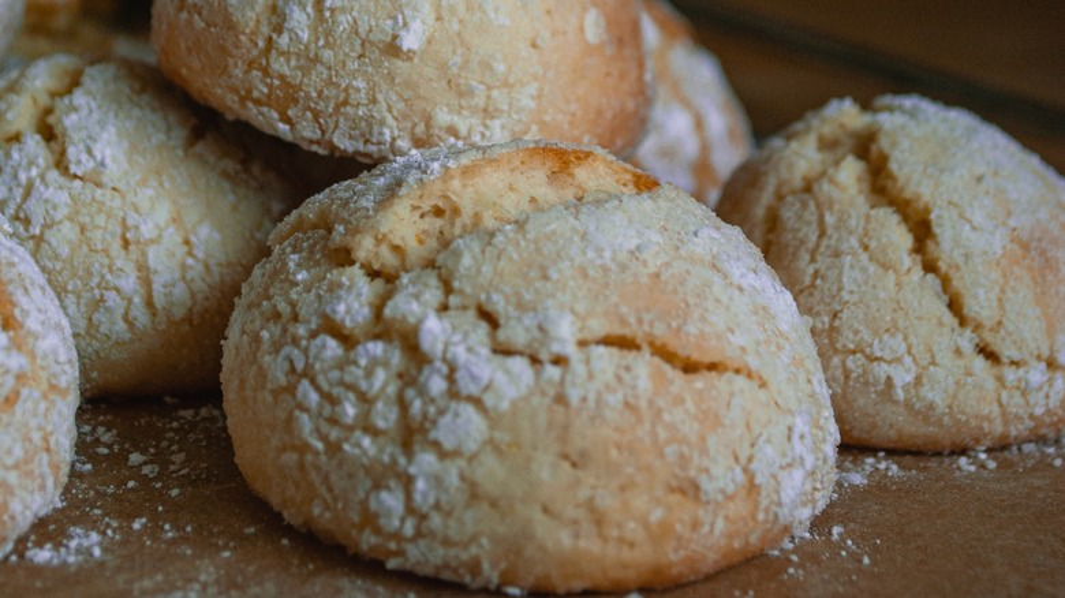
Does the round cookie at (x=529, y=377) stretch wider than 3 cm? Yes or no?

yes

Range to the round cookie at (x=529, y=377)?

approx. 12.1 cm

